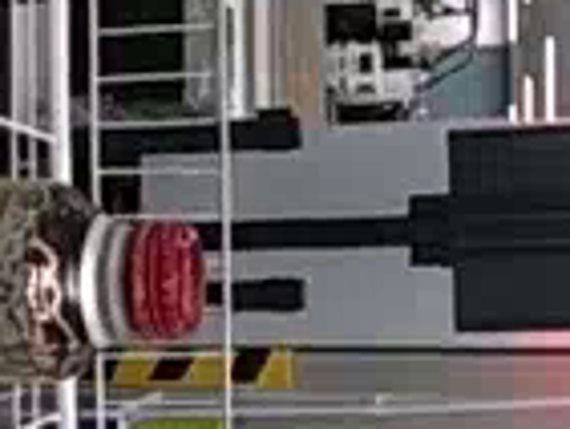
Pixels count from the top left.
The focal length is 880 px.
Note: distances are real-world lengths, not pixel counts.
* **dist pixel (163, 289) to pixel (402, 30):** 903 centimeters
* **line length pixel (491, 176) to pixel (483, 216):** 12 centimeters
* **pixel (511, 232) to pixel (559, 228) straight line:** 7 centimeters
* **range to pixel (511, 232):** 136 centimeters
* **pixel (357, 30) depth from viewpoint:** 908 centimeters
